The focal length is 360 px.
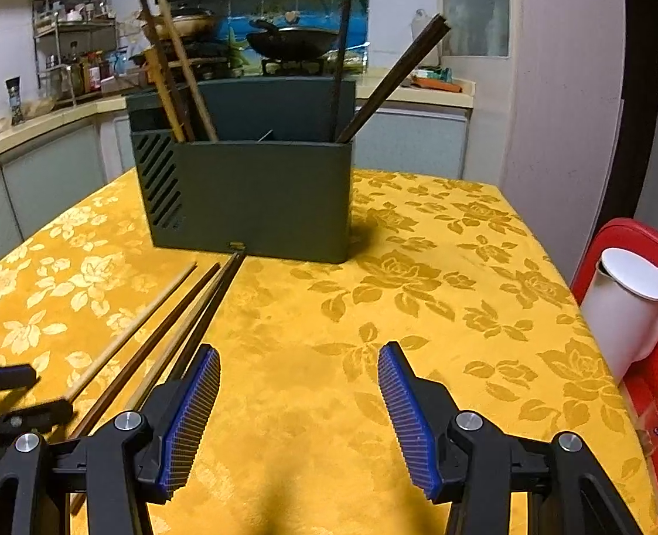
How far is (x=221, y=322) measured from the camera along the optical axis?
26.1cm

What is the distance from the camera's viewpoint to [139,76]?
122.4cm

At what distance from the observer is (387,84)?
9.33 inches

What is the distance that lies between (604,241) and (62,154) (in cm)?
139.5

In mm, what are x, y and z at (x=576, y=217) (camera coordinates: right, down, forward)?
(627, -122, 746)

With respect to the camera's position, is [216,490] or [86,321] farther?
[86,321]

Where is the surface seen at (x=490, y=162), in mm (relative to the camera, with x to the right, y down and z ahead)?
(391, -248, 783)

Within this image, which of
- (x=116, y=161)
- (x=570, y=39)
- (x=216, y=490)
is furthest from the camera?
(x=116, y=161)

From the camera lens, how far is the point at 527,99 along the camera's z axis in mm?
620

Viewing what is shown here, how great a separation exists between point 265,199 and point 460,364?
20.6 centimetres

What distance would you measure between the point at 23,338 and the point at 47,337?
2.8 cm

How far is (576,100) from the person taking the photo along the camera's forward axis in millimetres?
597

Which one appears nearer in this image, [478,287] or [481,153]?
[478,287]

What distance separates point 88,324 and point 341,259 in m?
0.232

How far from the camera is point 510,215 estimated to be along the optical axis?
0.446 metres

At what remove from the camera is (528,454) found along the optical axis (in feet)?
0.231

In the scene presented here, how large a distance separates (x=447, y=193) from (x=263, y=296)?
1.119 ft

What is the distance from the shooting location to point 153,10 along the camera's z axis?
3.909 feet

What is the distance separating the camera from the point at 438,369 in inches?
9.01

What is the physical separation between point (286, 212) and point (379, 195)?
206mm

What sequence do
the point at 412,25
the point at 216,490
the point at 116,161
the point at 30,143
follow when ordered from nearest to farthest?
the point at 216,490
the point at 30,143
the point at 116,161
the point at 412,25

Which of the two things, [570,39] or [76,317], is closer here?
[76,317]

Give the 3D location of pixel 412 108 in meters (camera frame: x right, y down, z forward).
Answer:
(0.237, -0.433, 0.909)
